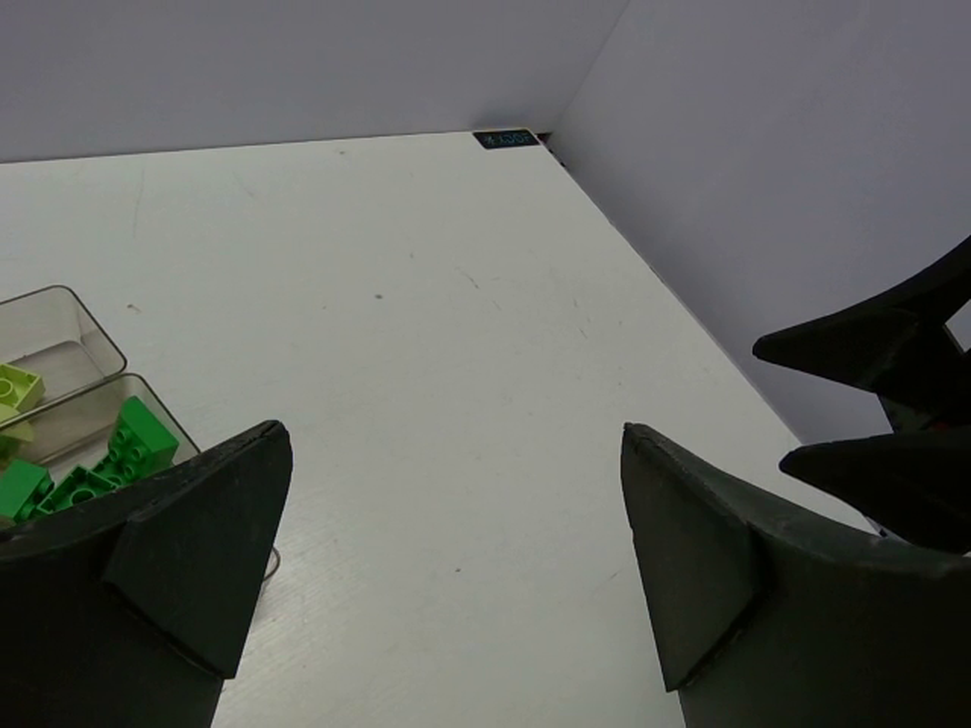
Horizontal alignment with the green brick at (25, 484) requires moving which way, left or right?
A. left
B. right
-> A
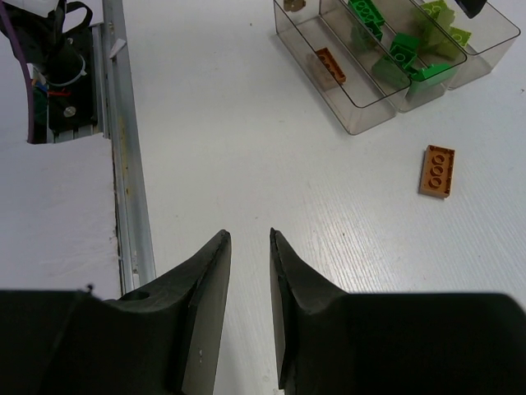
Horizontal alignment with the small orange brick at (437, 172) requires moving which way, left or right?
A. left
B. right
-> B
